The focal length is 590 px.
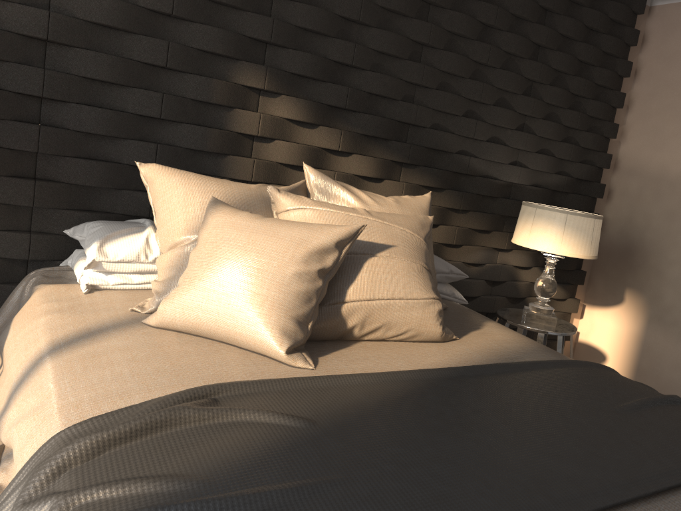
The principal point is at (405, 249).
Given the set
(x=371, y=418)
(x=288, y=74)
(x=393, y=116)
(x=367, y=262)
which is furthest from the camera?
(x=393, y=116)

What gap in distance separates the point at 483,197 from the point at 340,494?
256 centimetres

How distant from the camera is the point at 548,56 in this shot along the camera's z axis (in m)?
3.41

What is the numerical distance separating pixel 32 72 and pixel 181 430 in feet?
5.31

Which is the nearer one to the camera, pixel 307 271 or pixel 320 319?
pixel 307 271

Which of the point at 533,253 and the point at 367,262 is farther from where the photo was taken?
the point at 533,253

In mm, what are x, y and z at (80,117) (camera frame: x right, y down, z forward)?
(-1204, -491, 2174)

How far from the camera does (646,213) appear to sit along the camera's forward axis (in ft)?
12.5

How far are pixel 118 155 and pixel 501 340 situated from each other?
164 cm

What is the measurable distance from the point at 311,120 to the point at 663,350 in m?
2.57

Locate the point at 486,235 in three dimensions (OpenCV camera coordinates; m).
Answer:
(0.48, -0.08, 3.45)

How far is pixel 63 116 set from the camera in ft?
7.08

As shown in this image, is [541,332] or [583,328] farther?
[583,328]

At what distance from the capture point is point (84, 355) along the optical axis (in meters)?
1.46

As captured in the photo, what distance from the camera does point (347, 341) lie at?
182 centimetres

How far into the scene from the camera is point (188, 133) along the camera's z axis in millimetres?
2398

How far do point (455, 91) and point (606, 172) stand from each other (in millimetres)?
1475

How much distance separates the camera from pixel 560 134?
11.7ft

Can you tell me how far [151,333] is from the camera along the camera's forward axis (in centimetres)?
161

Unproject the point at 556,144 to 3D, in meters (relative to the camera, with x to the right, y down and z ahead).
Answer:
(0.94, -0.64, 3.60)

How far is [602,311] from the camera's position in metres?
4.05

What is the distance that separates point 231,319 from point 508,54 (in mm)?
2369

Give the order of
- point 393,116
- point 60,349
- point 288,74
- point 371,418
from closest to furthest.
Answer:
point 371,418, point 60,349, point 288,74, point 393,116
